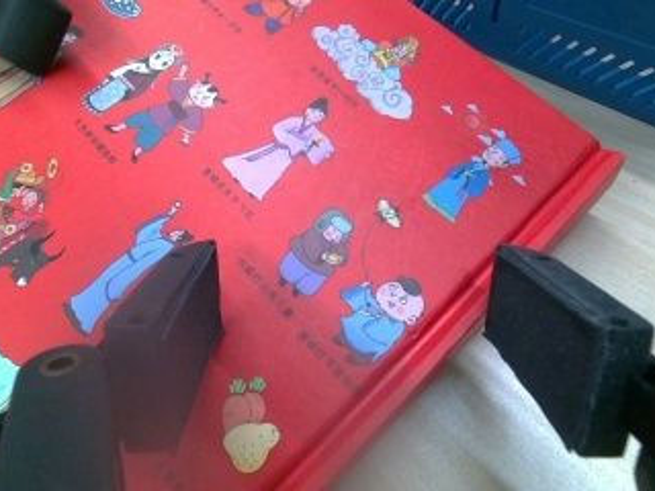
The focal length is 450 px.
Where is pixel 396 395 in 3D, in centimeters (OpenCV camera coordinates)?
(1.4, 3.1, 9.3)

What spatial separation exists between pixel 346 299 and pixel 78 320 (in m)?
0.060

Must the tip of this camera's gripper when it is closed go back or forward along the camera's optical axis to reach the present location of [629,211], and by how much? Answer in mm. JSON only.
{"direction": "forward", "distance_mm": 32}

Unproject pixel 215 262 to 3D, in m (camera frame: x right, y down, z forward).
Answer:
(-0.023, 0.004, 0.091)

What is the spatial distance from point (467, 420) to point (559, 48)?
0.135 metres

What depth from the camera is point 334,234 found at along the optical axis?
10.6 cm

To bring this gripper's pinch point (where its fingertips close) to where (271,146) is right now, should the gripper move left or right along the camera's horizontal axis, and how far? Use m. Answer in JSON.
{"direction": "left", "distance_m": 0.020}

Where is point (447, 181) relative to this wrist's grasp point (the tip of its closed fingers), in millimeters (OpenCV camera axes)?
(25, -25, 1)

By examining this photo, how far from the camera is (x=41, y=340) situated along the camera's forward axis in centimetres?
9.5

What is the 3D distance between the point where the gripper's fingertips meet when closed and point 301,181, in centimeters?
2.8

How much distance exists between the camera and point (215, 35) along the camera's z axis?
0.135m

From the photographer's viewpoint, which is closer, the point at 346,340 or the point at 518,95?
the point at 346,340

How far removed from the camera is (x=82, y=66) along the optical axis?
0.415ft

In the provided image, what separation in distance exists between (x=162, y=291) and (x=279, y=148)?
5.7cm

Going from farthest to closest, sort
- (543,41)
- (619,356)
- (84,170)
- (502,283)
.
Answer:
(543,41)
(84,170)
(502,283)
(619,356)

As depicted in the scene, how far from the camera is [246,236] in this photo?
106 mm

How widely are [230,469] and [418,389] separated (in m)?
0.042

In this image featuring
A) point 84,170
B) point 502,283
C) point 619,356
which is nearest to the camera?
point 619,356

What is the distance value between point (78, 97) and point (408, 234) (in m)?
0.098

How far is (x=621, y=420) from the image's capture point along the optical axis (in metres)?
0.068

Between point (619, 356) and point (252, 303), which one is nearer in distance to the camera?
point (619, 356)

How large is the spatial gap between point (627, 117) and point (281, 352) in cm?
15.2

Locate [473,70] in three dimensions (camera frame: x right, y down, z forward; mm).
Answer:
(44, -53, 135)

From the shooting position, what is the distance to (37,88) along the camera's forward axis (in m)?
0.122

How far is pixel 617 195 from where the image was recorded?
14.8 centimetres

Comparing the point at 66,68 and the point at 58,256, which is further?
the point at 66,68

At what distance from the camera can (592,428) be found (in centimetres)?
6.9
